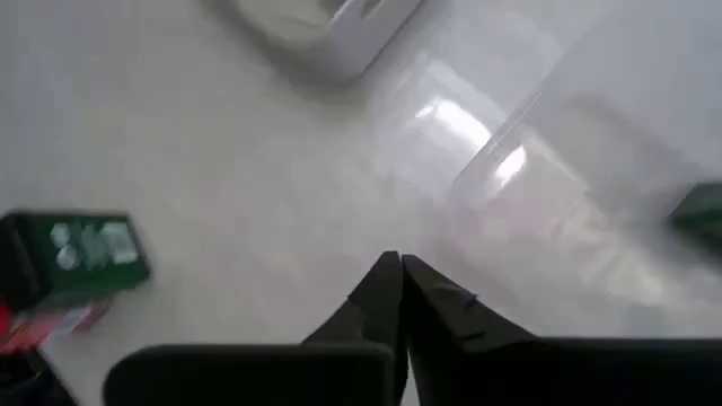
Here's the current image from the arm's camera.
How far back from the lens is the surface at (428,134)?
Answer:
roughly 25.5 cm
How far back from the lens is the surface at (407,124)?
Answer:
roughly 25.9 cm
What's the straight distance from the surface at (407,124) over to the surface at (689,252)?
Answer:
roughly 19.0 cm
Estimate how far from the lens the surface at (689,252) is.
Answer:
roughly 21.6 cm
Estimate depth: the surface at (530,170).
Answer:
roughly 23.9 cm
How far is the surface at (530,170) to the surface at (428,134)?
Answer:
roughly 7.2 cm
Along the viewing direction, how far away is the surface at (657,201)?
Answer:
roughly 22.1 cm
